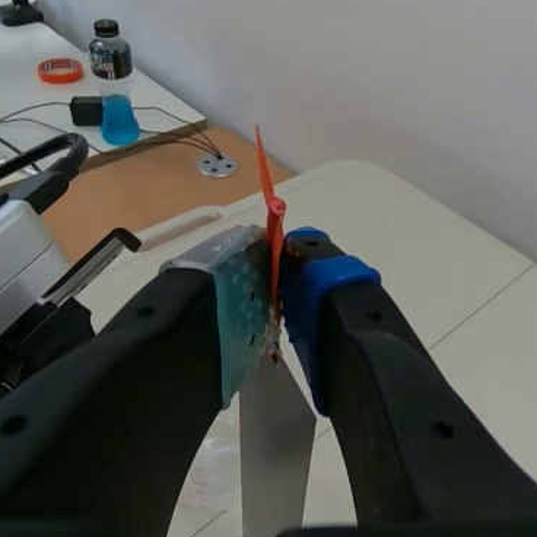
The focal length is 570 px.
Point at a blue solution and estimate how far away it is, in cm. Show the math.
Location: (121, 129)
Opposite edges: (121, 95), (121, 145)
Apparent span = 145 - 95 = 50 px
Real span ~ 9.4 cm
Distance = focal length * real span / apparent span = 570 * 9.4 / 50 = 107.2 cm
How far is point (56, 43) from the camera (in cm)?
140.7
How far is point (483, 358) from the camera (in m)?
0.513
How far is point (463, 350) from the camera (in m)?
0.516
